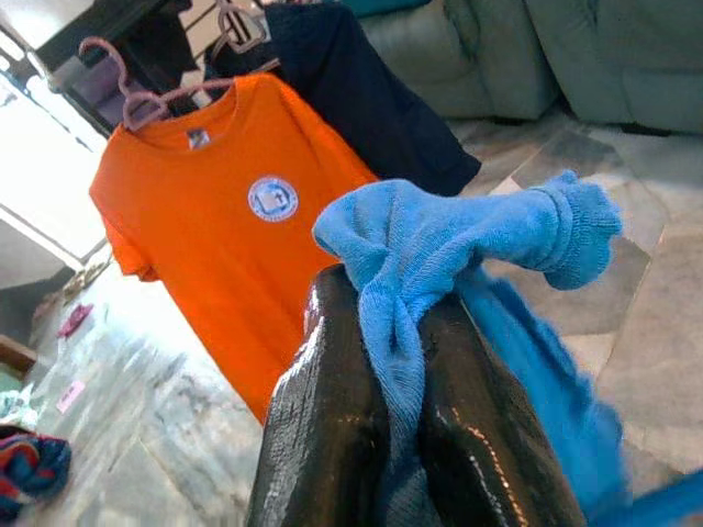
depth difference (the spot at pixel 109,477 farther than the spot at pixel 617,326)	413 mm.
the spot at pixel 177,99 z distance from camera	588 mm.
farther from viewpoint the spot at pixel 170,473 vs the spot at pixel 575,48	The spot at pixel 170,473.
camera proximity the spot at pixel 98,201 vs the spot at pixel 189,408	The spot at pixel 98,201.
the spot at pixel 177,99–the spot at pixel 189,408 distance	910 mm.
